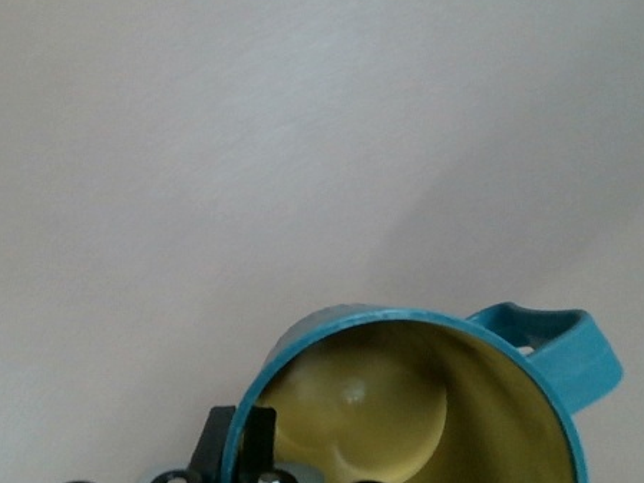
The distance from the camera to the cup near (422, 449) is 0.203 meters.
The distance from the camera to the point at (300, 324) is 0.178 meters.
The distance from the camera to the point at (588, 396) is 0.154 meters.
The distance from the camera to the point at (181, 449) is 0.295 meters.
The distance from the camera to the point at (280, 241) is 0.295 meters.
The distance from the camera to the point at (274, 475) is 0.118 meters.
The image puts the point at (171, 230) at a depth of 0.291 meters.
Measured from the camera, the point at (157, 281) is 0.292 meters away.
